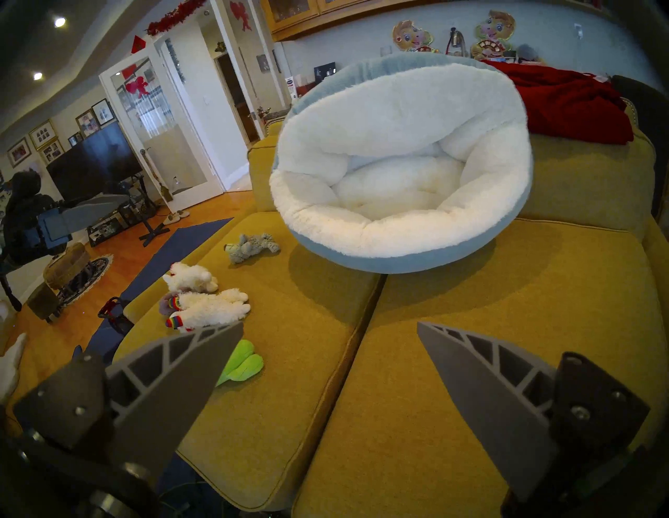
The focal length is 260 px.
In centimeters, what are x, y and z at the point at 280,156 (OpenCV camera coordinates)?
(-10.4, -20.5, 51.6)

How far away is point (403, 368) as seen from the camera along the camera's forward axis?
0.361 m

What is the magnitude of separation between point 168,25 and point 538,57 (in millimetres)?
3584

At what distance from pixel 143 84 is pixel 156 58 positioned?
395mm

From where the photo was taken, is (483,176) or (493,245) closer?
(483,176)

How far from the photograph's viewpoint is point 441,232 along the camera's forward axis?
385 millimetres

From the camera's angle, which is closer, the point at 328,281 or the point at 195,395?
the point at 195,395

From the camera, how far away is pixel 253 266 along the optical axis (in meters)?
0.643

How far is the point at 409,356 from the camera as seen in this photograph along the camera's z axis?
0.372 m

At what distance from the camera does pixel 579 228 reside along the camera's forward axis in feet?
1.499

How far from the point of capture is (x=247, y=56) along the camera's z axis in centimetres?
179.5

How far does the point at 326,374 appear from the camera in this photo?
416 mm

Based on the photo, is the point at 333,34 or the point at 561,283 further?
the point at 333,34

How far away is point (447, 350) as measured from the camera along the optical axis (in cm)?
8.6

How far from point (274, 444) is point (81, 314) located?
9.497ft

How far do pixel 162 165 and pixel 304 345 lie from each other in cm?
384.9

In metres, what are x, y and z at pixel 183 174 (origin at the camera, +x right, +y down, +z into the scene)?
(-2.036, -1.134, 3.335)

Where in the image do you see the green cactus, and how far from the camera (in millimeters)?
(243, 363), 410 millimeters
